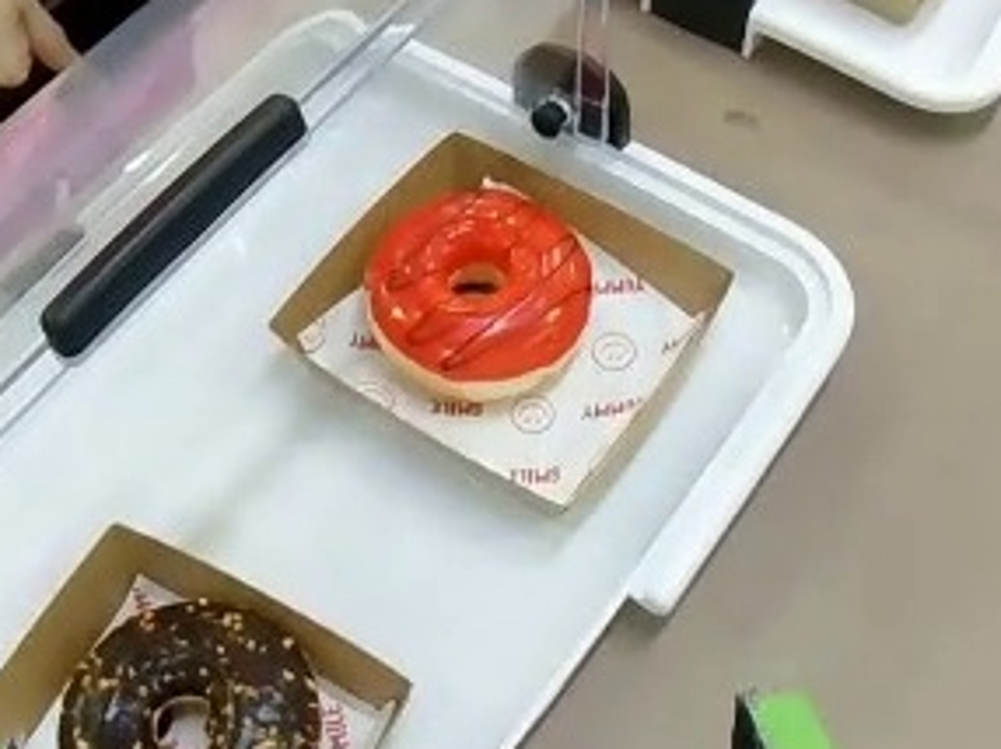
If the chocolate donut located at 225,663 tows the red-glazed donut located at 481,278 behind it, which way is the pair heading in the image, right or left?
left
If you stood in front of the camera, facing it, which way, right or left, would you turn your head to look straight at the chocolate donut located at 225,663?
right
